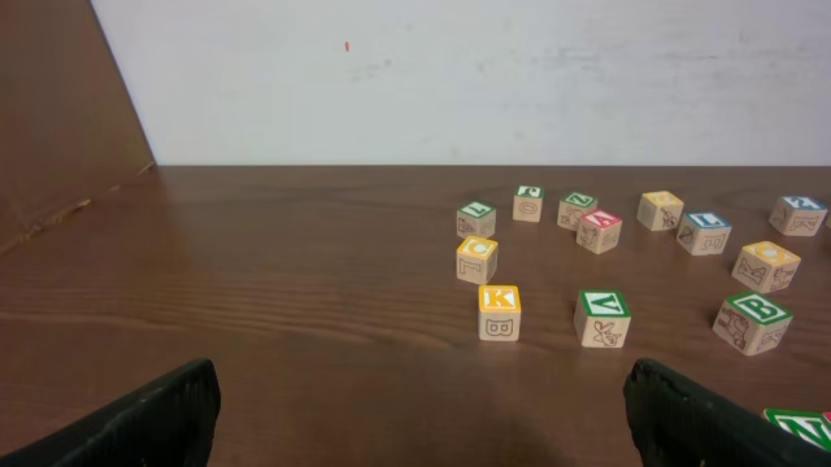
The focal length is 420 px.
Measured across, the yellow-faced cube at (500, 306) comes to 3 centimeters.
